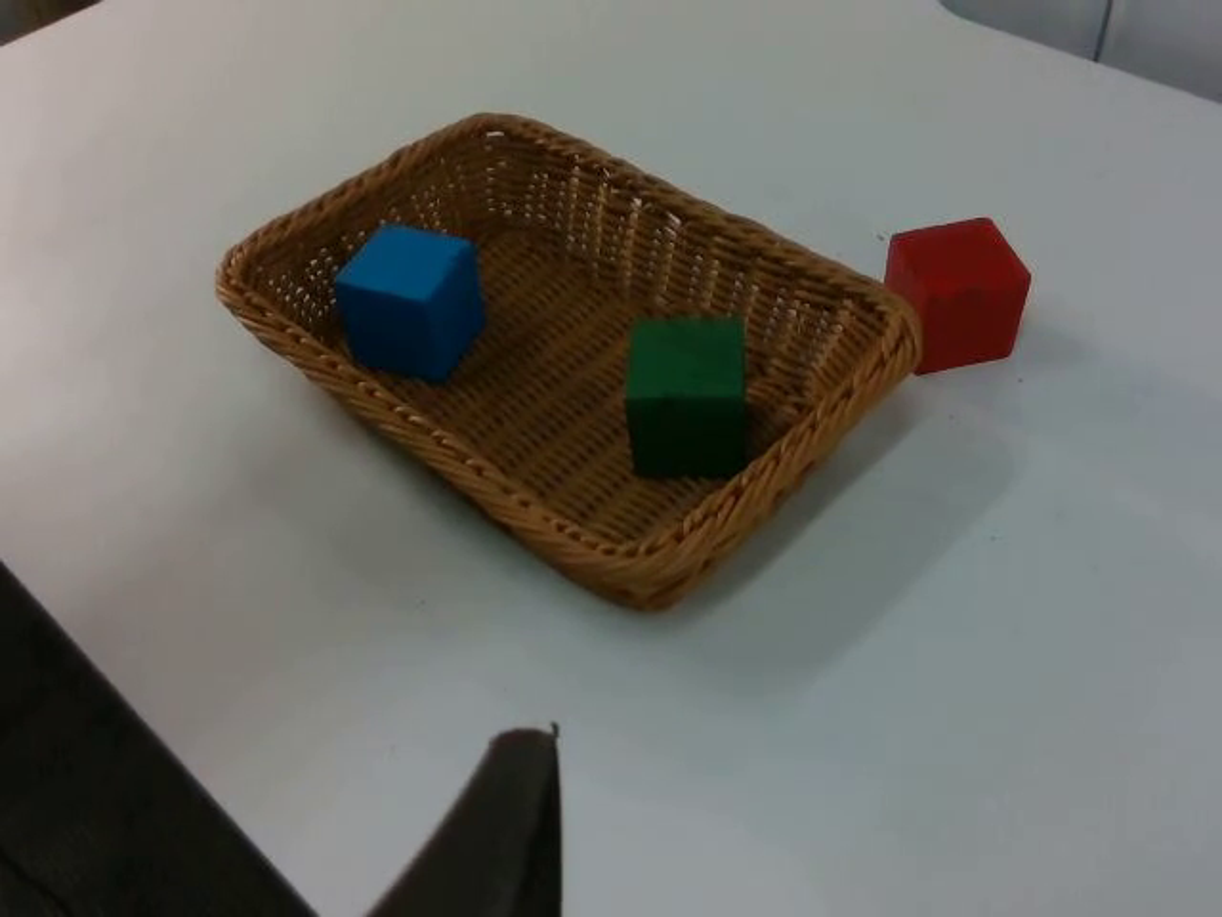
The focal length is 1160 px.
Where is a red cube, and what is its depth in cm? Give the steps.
Location: (961, 276)
Endpoints: (947, 224), (973, 361)
Size in the image = sqrt((973 - 947)^2 + (361 - 224)^2) = 139 px
True size ≈ 6.6 cm
Depth = focal length * true size / size in the image = 1160 * 6.6 / 139 = 55.1 cm
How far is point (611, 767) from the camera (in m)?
0.430
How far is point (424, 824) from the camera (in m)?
0.420
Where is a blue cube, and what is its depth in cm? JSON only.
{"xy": [409, 297], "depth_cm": 52.5}
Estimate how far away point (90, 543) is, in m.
0.520
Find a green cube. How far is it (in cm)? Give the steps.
Location: (684, 362)
Endpoints: (686, 318), (686, 476)
Size in the image = 476 - 318 = 158 px
True size ≈ 6.8 cm
Depth = focal length * true size / size in the image = 1160 * 6.8 / 158 = 49.9 cm
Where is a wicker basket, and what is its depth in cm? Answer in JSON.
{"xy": [592, 247], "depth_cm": 60.0}
